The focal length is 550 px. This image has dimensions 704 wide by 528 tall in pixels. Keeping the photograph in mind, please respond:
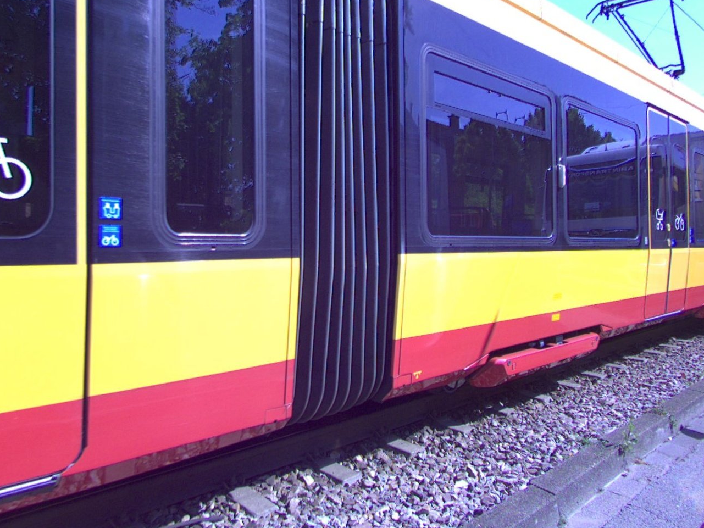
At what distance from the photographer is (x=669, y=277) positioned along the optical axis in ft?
23.0

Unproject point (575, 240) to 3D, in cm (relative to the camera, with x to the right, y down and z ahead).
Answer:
(194, -20, 501)

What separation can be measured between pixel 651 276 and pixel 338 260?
16.0ft

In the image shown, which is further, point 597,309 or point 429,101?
point 597,309

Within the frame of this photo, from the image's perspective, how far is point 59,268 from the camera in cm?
195

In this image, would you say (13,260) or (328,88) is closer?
(13,260)

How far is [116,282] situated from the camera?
228 centimetres

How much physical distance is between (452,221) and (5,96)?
272 cm

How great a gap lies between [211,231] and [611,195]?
4.50 meters

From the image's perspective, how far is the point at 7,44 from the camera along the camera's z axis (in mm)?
1793

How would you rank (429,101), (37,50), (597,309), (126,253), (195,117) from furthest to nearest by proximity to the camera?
(597,309), (429,101), (195,117), (126,253), (37,50)

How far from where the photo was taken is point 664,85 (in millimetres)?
6740

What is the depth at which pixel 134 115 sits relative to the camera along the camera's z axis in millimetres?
2260

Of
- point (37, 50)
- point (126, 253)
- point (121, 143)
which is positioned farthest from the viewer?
point (126, 253)

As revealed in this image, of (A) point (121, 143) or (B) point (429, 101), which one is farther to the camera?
(B) point (429, 101)

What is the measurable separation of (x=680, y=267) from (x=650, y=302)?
3.40 ft

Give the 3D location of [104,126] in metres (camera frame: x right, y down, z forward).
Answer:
(-1.05, -0.56, 2.20)

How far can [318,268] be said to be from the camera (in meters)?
2.89

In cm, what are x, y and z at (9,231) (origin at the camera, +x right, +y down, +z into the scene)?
(-122, -11, 183)

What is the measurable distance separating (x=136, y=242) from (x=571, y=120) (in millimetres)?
6162

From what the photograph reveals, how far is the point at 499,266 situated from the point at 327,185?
1.77m

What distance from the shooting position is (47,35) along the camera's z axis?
185cm

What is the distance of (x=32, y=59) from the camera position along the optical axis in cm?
184
